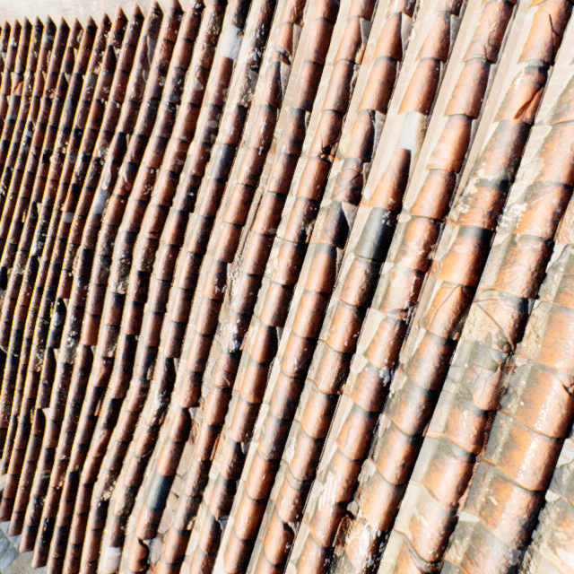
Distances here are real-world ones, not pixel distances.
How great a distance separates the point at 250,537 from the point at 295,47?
2554 millimetres

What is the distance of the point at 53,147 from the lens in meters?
2.40

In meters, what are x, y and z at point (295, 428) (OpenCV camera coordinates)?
(0.04, 0.70, 1.43)

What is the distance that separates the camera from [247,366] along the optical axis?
156cm

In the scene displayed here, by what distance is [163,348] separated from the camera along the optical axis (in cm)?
181

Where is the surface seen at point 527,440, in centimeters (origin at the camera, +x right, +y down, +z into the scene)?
(86, 55, 103)

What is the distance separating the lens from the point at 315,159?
4.60 feet

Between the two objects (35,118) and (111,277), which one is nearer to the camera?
(111,277)

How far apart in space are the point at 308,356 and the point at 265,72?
61.3 inches

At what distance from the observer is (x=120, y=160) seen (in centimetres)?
204

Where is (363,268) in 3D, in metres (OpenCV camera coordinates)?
(0.34, -0.08, 1.28)

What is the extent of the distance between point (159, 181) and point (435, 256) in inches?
67.5

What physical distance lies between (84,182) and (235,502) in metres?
2.44

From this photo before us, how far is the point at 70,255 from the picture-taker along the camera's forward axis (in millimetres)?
2178

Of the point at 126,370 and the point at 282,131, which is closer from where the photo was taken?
the point at 282,131

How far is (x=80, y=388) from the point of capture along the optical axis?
6.81ft

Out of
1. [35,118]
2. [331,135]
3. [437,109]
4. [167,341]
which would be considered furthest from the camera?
[35,118]

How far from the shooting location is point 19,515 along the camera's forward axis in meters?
2.31

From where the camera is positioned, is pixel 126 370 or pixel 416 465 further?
pixel 126 370

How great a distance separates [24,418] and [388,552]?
2.79 meters

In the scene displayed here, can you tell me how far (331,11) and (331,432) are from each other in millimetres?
2039

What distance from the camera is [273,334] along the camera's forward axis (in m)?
1.48

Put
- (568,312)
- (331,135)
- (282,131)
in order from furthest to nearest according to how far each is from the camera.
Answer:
(282,131)
(331,135)
(568,312)
